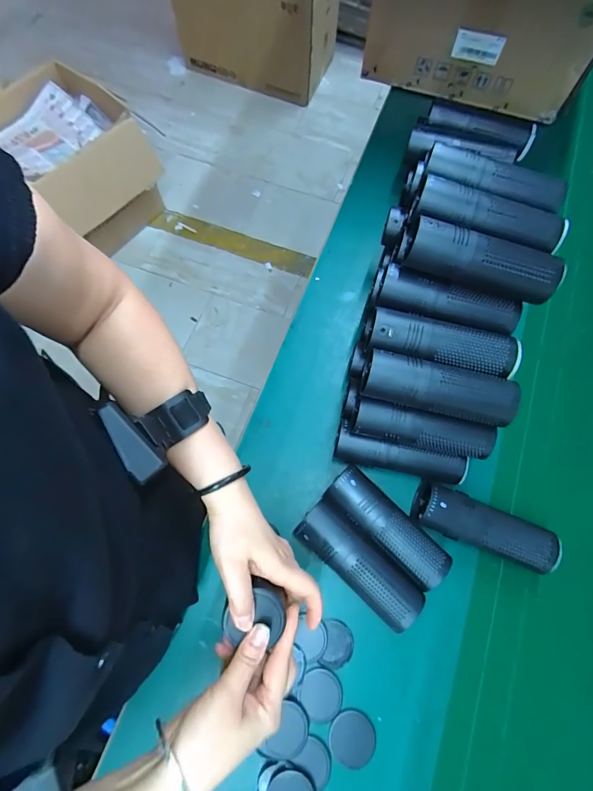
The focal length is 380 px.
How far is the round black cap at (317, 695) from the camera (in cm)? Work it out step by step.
Endpoints: (319, 667), (319, 724)
Real size ≈ 6.5 cm
Apparent size = 724 - 667 = 57 px
Distance = focal length · real size / apparent size = 380 · 6.5 / 57 = 43.3 cm
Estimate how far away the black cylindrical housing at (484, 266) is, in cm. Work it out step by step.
Endpoints: (408, 241), (559, 286)
Real size ≈ 17.5 cm
Apparent size = √((559 - 408)² + (286 - 241)²) = 158 px
Distance = focal length · real size / apparent size = 380 · 17.5 / 158 = 42.1 cm
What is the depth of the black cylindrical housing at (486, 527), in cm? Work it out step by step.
Endpoints: (413, 499), (560, 562)
Real size ≈ 20.0 cm
Apparent size = √((560 - 413)² + (562 - 499)²) = 160 px
Distance = focal length · real size / apparent size = 380 · 20.0 / 160 = 47.5 cm
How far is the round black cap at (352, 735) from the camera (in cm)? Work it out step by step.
Endpoints: (352, 708), (352, 769)
Real size ≈ 6.8 cm
Apparent size = 769 - 708 = 61 px
Distance = focal length · real size / apparent size = 380 · 6.8 / 61 = 42.4 cm
